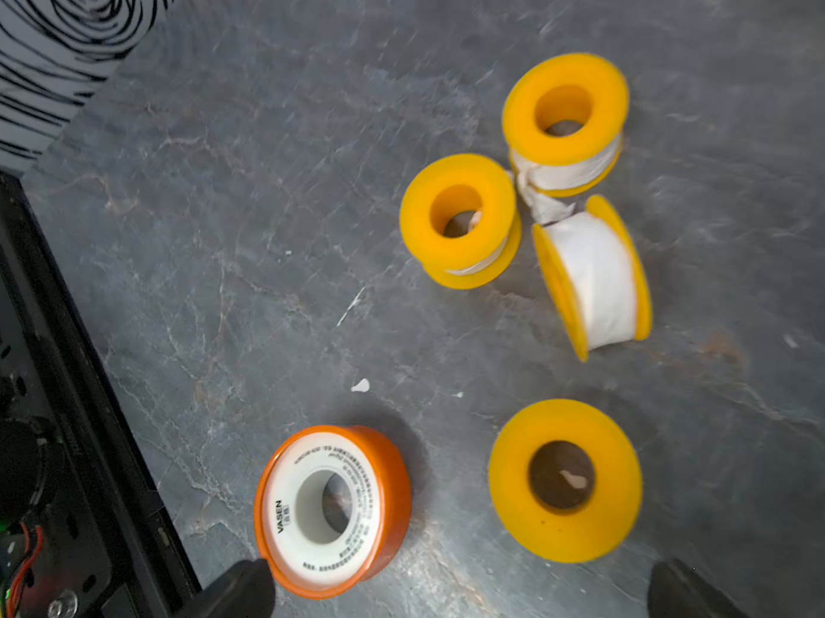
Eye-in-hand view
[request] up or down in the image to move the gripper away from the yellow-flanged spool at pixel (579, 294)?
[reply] down
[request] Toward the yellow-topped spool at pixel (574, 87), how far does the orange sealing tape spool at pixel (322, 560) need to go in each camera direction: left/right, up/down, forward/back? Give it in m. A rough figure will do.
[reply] right by 0.12, up by 0.21 and forward by 0.01
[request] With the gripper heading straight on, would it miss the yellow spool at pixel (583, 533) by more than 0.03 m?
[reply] Yes
